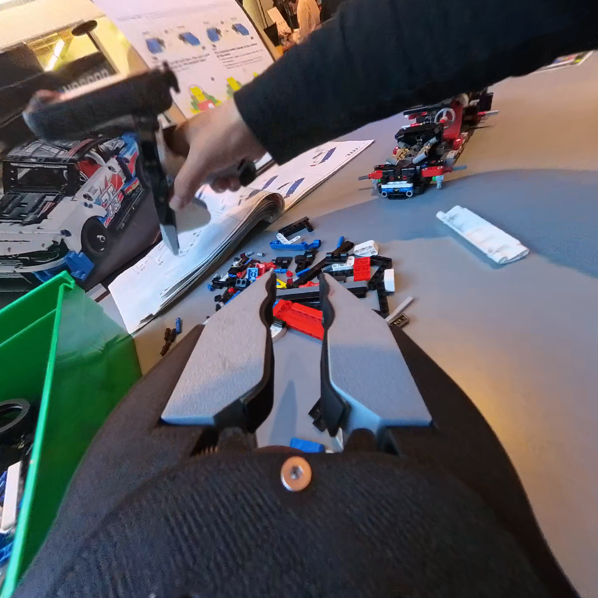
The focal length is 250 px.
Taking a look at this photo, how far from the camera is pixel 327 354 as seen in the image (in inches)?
3.25

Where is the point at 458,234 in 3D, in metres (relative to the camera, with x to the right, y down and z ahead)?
(0.159, -0.064, 0.250)

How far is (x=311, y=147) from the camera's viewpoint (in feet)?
0.918

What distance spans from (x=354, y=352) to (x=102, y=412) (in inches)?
7.12

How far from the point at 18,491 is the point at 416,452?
1.063 feet

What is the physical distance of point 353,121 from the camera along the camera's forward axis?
10.01 inches

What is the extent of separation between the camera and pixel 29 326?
10.11 inches

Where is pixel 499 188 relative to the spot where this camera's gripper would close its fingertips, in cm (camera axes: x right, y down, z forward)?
(22.0, -10.6, 12.2)

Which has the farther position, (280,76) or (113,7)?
(113,7)

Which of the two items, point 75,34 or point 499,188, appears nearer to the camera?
point 499,188

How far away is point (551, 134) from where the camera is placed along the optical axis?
30.6 centimetres

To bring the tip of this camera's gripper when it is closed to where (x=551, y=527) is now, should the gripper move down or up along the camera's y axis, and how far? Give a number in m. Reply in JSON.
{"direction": "down", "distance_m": 0.119}

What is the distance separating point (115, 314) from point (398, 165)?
0.452 metres

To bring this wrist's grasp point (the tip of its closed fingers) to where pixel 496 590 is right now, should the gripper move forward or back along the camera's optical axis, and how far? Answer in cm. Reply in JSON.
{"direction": "back", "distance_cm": 11.5}

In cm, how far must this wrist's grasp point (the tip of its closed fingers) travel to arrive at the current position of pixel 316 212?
25.0

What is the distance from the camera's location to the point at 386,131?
49.0 cm

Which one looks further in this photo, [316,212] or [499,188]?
[316,212]

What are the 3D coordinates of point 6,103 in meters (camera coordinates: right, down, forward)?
(-0.391, -0.260, 0.335)

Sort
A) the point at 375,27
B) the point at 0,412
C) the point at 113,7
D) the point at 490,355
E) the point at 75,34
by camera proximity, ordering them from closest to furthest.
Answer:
the point at 490,355
the point at 375,27
the point at 0,412
the point at 113,7
the point at 75,34

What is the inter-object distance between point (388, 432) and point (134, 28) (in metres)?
0.688

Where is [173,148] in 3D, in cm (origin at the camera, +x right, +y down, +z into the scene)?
(-13.7, -16.4, 27.4)

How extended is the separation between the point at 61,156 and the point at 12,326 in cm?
29.2

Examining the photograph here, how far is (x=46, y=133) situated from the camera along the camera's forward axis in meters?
0.218

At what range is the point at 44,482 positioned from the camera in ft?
0.337

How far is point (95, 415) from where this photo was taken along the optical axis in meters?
0.159

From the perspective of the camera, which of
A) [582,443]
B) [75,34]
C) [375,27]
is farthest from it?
[75,34]

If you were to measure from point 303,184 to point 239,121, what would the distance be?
0.207m
